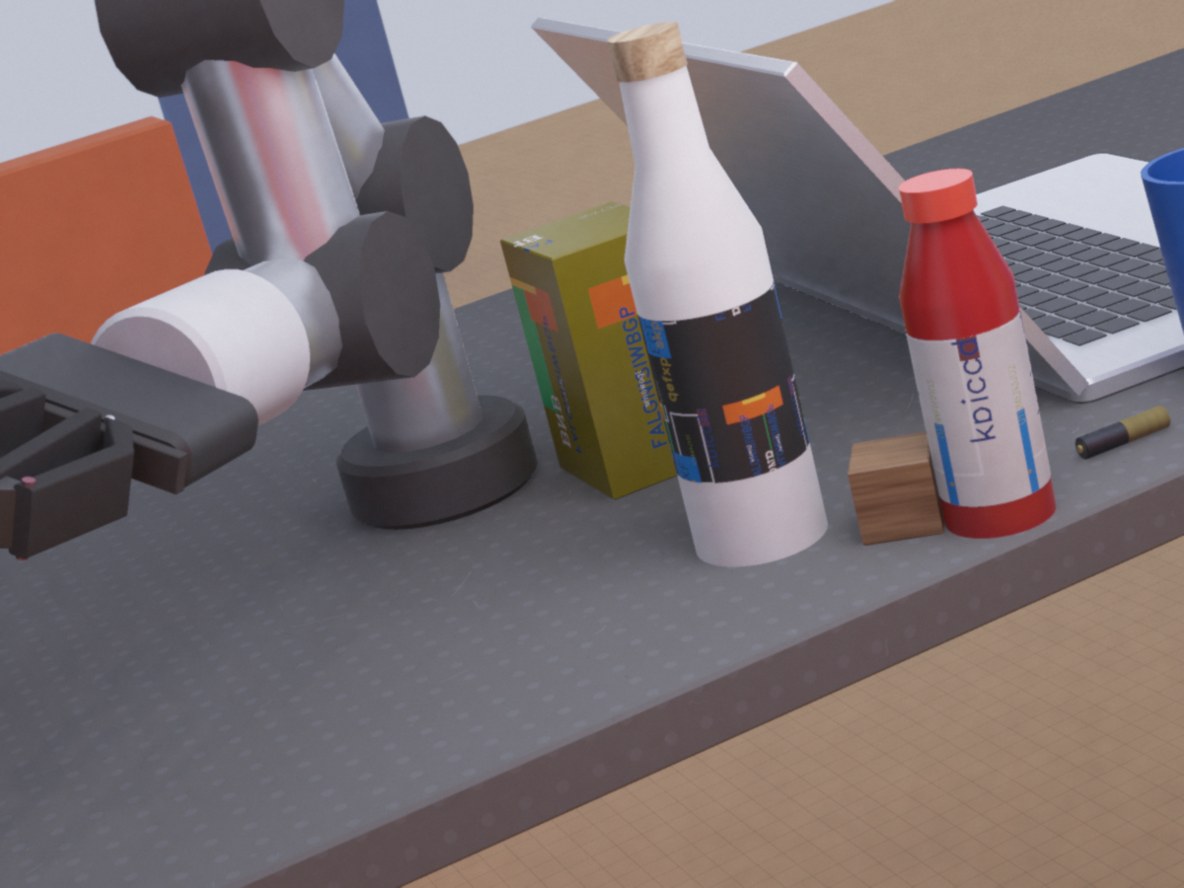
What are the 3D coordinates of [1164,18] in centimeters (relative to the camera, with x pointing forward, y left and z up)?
(505.1, -133.6, 99.3)

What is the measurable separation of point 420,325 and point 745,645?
24.2 cm

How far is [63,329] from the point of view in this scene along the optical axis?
2123 mm

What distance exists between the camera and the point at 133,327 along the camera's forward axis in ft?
2.89

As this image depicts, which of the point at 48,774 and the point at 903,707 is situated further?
the point at 903,707

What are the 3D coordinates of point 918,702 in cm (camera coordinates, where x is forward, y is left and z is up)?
(222.3, -33.5, -26.5)

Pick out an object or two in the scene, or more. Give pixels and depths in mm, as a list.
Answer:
- bottle [711,323]: 904 mm

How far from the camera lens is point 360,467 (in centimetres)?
108.8

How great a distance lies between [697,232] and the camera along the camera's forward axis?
35.25 inches

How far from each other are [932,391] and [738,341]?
0.08 metres

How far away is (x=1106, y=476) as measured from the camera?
0.94 meters

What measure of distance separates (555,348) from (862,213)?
162 mm

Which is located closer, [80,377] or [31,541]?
[31,541]

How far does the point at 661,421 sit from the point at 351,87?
21.8 cm

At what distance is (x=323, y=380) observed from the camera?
39.24 inches

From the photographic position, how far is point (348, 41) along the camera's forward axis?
174.63 inches

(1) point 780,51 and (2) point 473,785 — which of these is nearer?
(2) point 473,785

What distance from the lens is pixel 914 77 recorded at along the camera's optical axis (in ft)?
16.77
